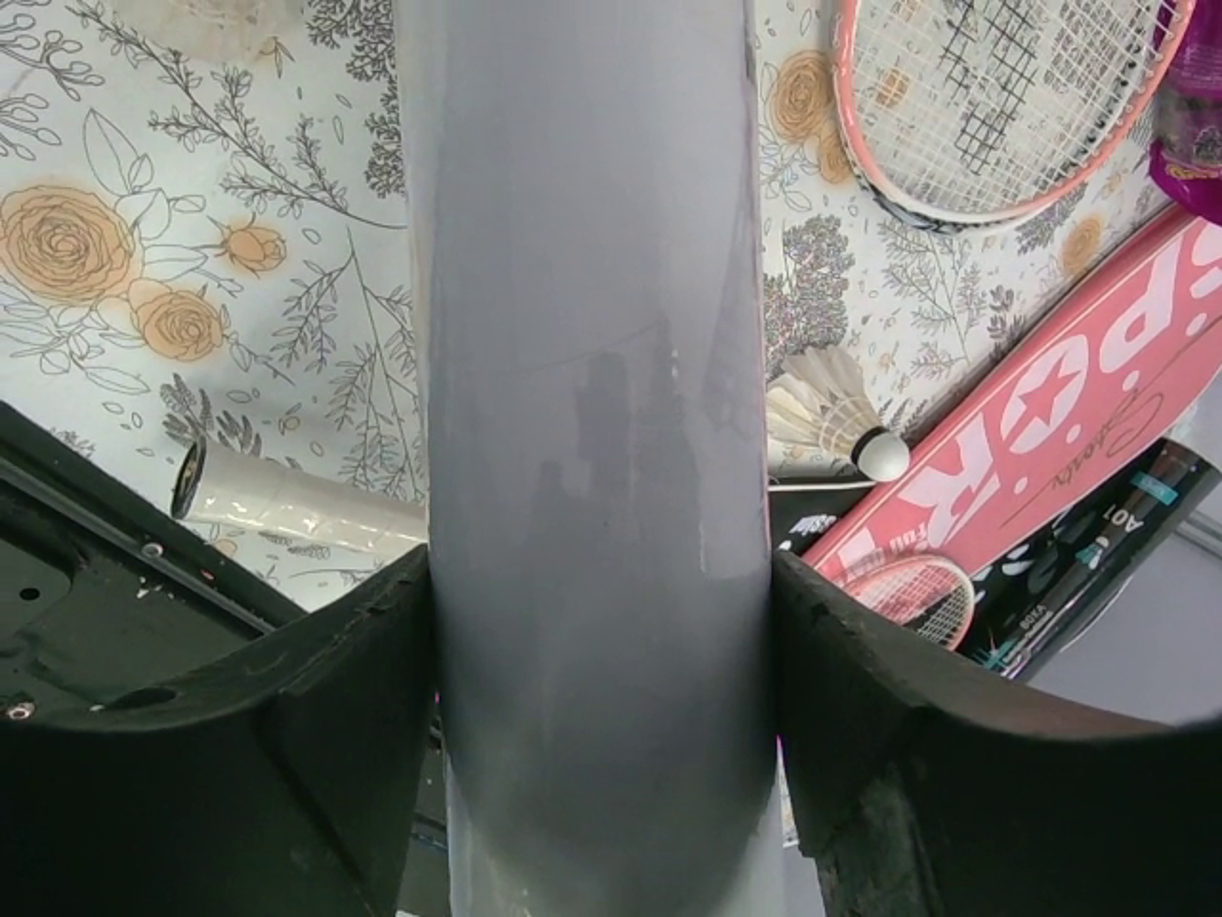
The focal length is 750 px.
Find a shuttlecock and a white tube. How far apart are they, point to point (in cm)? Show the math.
Shuttlecock: at (821, 409), depth ≈ 41.6 cm
White tube: at (231, 488), depth ≈ 26.2 cm
Gap across the image ≈ 25.5 cm
Depth gap = 41.6 − 26.2 = 15.4 cm
Distance = √(gap across the image² + depth gap²) = √(25.5² + 15.4²) = 29.8 cm
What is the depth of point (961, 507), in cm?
56.8
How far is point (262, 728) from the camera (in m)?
0.071
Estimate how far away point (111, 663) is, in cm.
32.3
